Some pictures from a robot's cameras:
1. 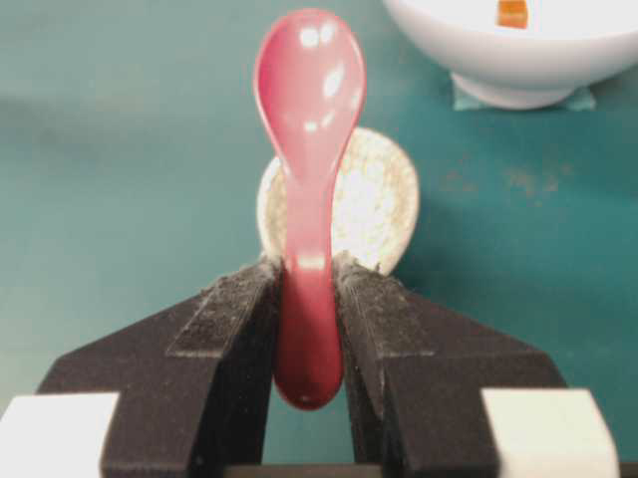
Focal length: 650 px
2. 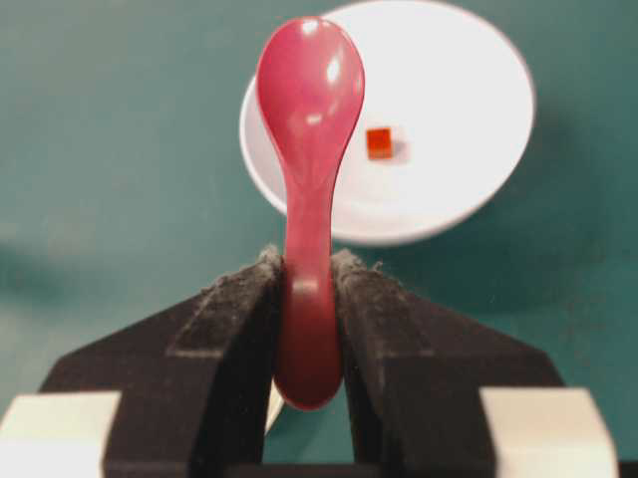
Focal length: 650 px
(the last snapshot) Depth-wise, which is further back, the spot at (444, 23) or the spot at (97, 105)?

the spot at (97, 105)

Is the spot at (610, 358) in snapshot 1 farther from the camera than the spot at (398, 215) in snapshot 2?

no

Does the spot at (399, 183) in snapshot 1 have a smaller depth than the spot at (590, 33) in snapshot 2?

yes

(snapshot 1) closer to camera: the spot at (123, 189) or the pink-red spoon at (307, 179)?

the pink-red spoon at (307, 179)

